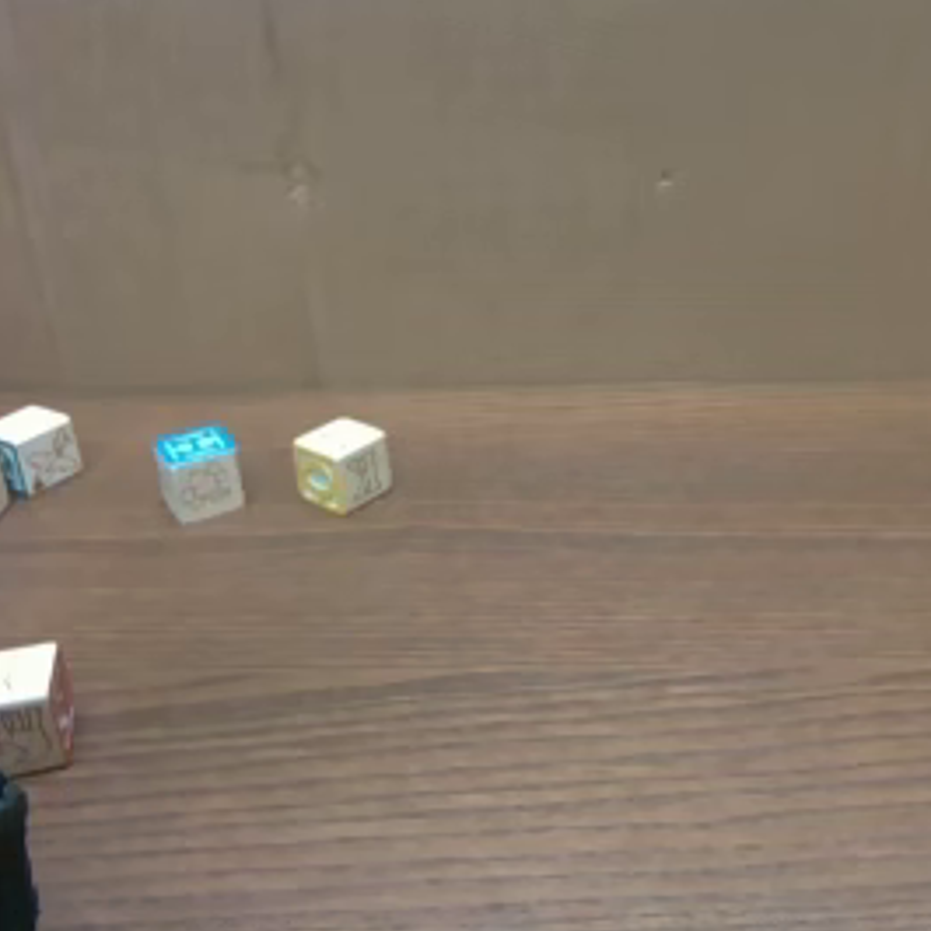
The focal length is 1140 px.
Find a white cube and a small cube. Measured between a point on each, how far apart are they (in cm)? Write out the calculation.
White cube: pixel (29, 439), depth ≈ 52.4 cm
Small cube: pixel (341, 460), depth ≈ 50.1 cm
Offset in the image plane ≈ 15.1 cm
Depth offset = 52.4 − 50.1 = 2.3 cm
Straight-line distance = √(offset in the image plane² + depth offset²) = √(15.1² + 2.3²) = 15.3 cm
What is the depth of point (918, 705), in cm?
38.5
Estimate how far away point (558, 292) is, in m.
0.62
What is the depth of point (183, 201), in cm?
60.2
